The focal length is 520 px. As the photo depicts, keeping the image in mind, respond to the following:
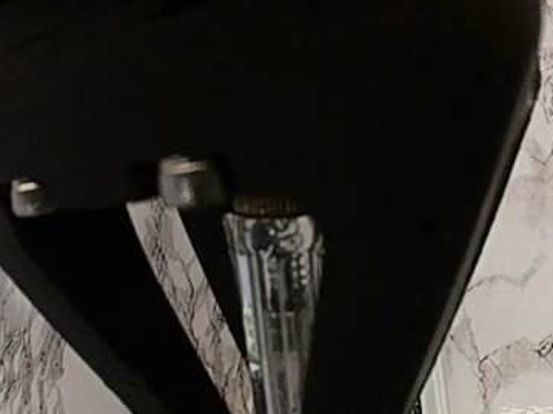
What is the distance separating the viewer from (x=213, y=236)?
0.093m

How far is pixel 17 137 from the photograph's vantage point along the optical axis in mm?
46

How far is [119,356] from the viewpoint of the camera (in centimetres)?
6.0

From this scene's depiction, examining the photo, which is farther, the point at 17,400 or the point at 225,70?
the point at 17,400

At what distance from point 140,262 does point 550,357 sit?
259 mm

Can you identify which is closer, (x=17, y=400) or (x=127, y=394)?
(x=127, y=394)

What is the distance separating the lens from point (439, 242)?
34 mm

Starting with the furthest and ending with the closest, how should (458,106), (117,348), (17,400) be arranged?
(17,400) > (117,348) > (458,106)

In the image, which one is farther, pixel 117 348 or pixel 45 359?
pixel 45 359

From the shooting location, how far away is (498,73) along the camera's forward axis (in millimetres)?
29

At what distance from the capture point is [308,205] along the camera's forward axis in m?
0.037

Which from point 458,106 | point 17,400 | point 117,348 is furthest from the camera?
point 17,400

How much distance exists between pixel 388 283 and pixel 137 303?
0.126ft

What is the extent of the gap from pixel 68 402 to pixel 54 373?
0.100 ft

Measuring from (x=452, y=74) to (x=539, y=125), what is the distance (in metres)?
0.323

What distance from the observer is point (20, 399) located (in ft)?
1.288

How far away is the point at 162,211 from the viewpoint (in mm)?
403

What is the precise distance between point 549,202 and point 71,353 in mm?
367

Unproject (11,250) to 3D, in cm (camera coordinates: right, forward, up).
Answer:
(-3.1, 5.6, -0.4)

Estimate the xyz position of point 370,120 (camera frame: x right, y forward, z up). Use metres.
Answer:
(0.006, 0.032, 0.005)

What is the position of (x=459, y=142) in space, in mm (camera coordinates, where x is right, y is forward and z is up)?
(11, 31, 4)

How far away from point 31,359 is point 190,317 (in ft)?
0.557

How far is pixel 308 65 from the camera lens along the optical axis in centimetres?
3.3
